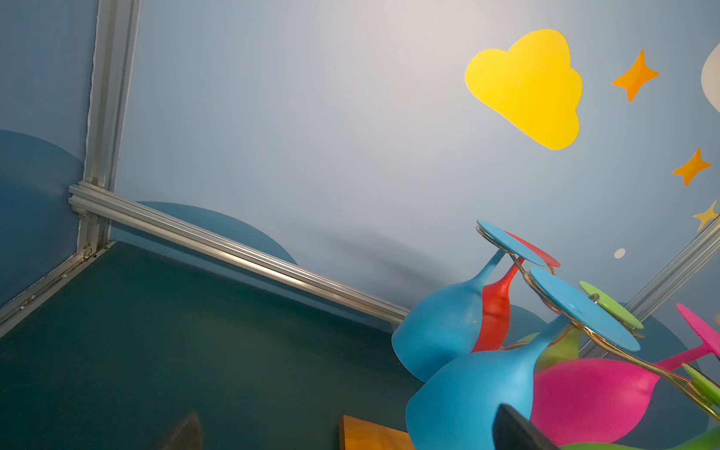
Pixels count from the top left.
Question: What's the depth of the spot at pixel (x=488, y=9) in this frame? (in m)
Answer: About 0.471 m from the camera.

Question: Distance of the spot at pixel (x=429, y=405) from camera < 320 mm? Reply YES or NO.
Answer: YES

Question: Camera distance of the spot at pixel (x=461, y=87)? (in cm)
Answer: I'd estimate 50.8 cm.

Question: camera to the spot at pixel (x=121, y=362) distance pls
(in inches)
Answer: Somewhere near 13.0 in.

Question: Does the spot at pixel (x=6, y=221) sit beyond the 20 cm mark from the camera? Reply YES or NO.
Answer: YES

